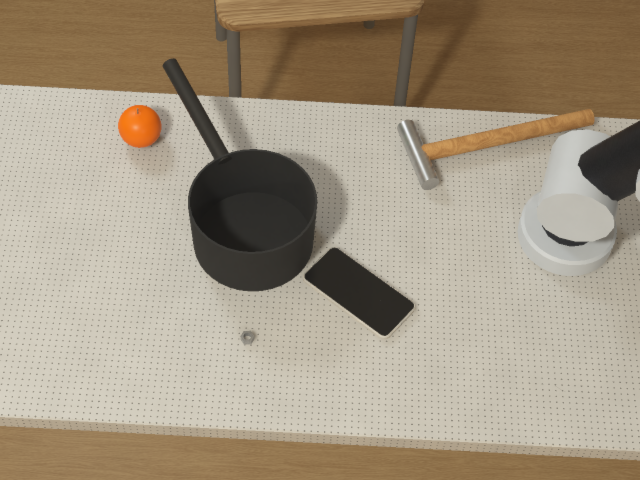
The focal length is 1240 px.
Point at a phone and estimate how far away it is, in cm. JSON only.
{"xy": [359, 293], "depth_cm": 165.2}
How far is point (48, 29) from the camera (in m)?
3.15
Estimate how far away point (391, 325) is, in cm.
162.5
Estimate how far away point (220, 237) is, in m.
1.70
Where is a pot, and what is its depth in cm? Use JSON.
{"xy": [246, 208], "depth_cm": 172.9}
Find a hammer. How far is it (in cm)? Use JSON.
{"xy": [480, 141], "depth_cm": 178.6}
